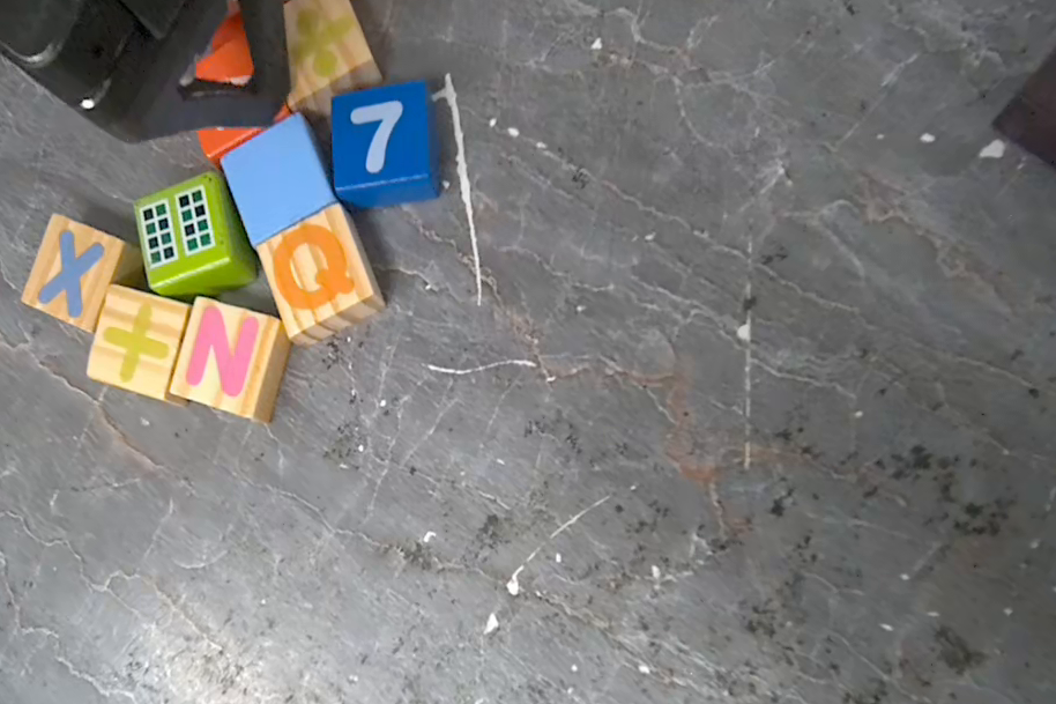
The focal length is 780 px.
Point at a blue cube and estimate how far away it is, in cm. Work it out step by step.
Location: (385, 124)
Endpoints: (333, 152), (436, 139)
Span in pixels = sqrt((436 - 333)^2 + (152 - 139)^2) = 104 px
Physical span: about 3.1 cm
Distance from the camera = focal length * physical span / span in pixels = 780 * 3.1 / 104 = 23.2 cm
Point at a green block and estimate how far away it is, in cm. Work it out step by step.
Location: (200, 259)
Endpoints: (143, 258), (240, 223)
Span in pixels = sqrt((240 - 143)^2 + (258 - 223)^2) = 103 px
Physical span: about 3.2 cm
Distance from the camera = focal length * physical span / span in pixels = 780 * 3.2 / 103 = 24.2 cm
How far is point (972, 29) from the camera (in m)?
0.214
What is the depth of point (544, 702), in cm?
22.3
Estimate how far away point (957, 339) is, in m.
0.208
